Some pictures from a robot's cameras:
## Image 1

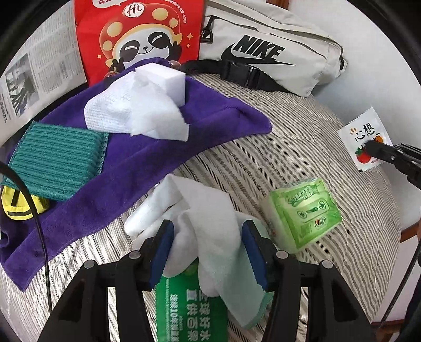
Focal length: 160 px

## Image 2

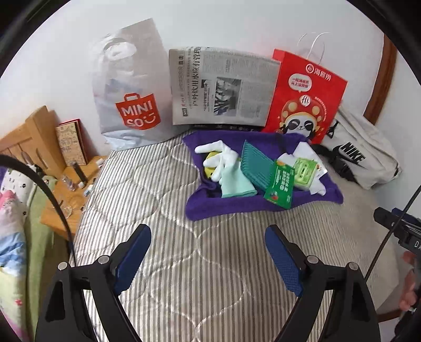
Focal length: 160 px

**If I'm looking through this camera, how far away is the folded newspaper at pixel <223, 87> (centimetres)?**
34.6 cm

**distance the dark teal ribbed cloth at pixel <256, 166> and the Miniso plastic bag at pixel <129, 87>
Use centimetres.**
29.0 cm

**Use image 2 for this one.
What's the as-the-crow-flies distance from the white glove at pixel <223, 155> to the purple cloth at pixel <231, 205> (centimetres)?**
10.0 cm

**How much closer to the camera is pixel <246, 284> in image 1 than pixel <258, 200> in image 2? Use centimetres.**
18.5 cm

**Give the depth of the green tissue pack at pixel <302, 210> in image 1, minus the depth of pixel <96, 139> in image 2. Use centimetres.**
-43.0 cm

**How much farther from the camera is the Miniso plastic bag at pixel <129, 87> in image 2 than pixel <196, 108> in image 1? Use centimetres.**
4.8 cm

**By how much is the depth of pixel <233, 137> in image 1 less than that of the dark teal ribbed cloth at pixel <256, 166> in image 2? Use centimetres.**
12.1 cm

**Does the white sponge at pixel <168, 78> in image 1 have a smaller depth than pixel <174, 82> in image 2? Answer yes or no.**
yes

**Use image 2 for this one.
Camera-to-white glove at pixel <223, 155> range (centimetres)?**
31.4 cm

